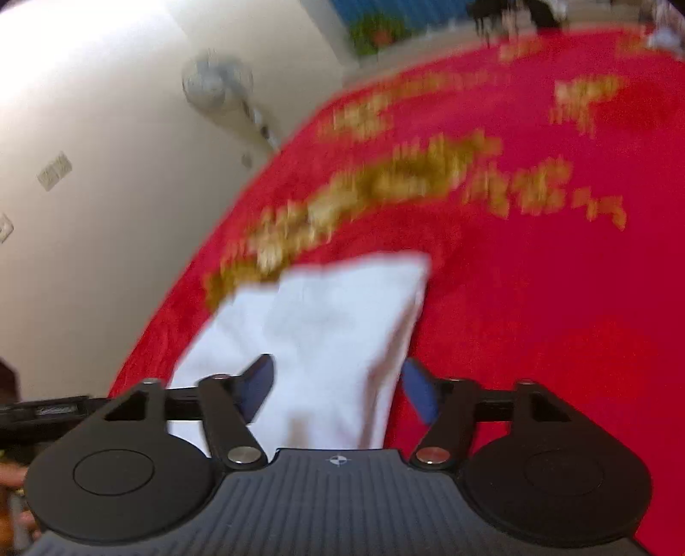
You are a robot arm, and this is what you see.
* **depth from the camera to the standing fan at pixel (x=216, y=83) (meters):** 1.5
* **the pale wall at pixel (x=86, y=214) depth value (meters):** 1.1
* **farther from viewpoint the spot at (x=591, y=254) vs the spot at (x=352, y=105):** spot at (x=352, y=105)
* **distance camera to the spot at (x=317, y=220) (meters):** 0.5
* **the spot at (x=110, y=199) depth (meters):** 1.2
